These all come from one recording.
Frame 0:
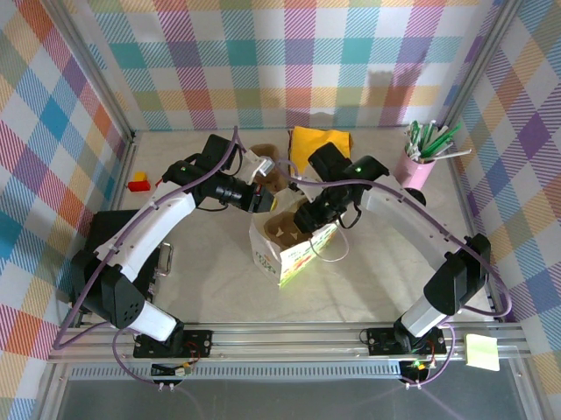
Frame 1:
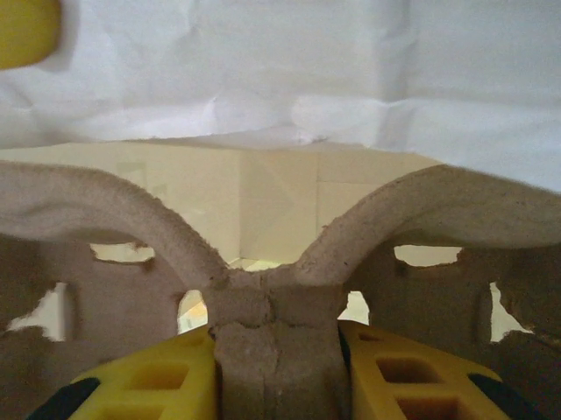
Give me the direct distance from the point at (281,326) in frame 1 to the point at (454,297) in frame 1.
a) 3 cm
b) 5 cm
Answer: b
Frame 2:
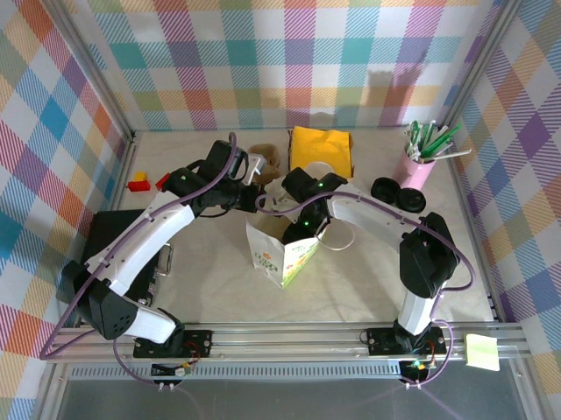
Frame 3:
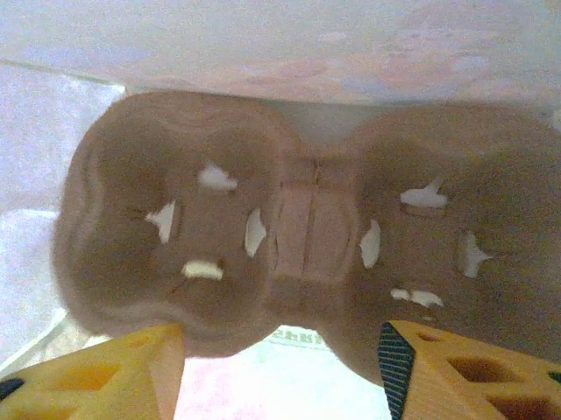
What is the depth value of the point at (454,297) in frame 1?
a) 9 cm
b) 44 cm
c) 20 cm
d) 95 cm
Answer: a
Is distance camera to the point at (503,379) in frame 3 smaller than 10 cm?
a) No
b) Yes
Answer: b
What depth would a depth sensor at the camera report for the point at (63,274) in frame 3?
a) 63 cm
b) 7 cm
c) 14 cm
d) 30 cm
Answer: c
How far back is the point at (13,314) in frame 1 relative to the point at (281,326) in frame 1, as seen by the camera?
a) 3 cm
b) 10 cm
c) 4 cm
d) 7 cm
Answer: a
